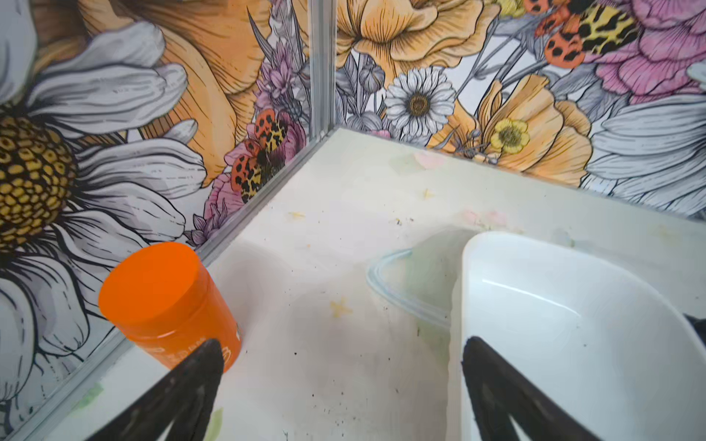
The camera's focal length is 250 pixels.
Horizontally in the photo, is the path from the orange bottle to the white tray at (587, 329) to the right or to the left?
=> right
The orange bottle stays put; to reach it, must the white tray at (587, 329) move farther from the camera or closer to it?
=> closer
